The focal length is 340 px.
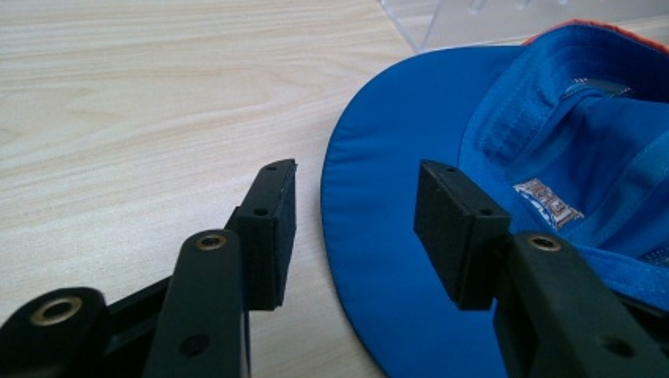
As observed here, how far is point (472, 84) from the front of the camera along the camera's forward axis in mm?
163

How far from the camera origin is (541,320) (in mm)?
55

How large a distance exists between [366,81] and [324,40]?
42mm

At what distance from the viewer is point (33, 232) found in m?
0.13

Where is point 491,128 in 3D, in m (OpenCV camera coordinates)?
(0.076, -0.030, 0.166)

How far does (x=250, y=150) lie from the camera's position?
0.17 m

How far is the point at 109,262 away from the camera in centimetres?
13.1

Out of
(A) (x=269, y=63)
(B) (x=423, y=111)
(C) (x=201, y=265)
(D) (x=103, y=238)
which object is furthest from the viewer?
(A) (x=269, y=63)

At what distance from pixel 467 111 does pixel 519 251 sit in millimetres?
113

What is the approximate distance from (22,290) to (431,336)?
0.15m

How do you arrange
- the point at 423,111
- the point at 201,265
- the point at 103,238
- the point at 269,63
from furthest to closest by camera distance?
1. the point at 269,63
2. the point at 423,111
3. the point at 103,238
4. the point at 201,265

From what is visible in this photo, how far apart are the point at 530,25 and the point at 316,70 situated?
0.531 feet

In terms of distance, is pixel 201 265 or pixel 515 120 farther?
pixel 515 120

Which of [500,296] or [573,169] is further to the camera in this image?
[573,169]

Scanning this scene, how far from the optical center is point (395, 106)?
15.0 cm

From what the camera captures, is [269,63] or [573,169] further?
[269,63]

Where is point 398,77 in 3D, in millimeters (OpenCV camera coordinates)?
(28, -48, 148)

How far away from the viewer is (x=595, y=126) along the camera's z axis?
16.7cm

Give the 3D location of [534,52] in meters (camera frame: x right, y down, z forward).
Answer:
(0.099, -0.068, 0.169)

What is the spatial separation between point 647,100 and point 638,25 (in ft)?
0.51

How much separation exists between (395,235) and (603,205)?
0.10 metres

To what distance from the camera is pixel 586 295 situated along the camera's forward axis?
0.06 m

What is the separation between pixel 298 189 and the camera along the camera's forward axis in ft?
0.52
